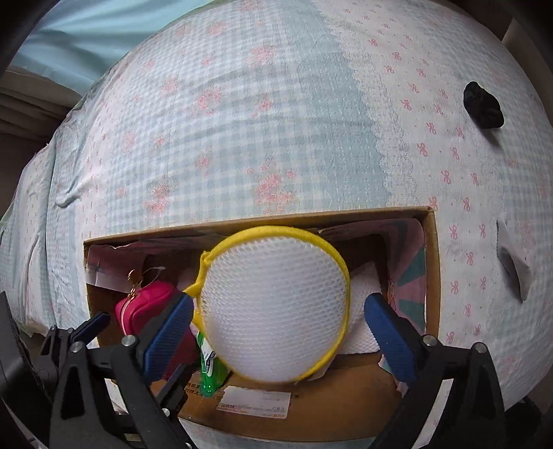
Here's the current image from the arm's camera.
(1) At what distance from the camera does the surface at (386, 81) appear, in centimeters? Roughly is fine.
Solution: Around 19 centimetres.
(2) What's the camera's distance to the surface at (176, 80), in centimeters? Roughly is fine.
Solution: Its depth is about 26 centimetres.
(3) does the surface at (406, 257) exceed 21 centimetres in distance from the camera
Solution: no
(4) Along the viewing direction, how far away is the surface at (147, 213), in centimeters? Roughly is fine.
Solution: Approximately 26 centimetres.
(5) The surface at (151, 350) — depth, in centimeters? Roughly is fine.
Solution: About 6 centimetres.
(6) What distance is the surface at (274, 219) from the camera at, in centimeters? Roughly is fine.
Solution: I'd estimate 12 centimetres.
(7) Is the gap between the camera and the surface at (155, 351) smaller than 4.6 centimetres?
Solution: no
